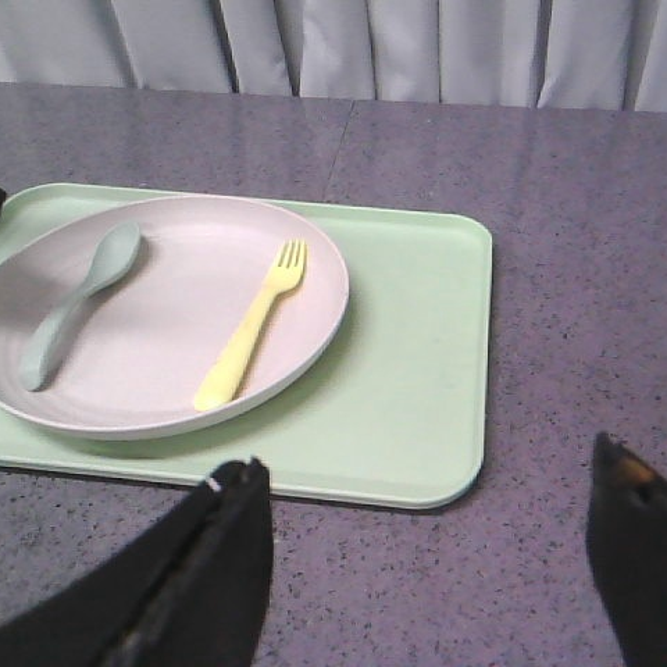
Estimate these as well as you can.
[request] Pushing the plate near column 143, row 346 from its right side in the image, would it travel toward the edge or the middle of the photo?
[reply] the edge
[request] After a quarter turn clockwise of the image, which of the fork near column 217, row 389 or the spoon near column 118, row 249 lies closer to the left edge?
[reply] the fork
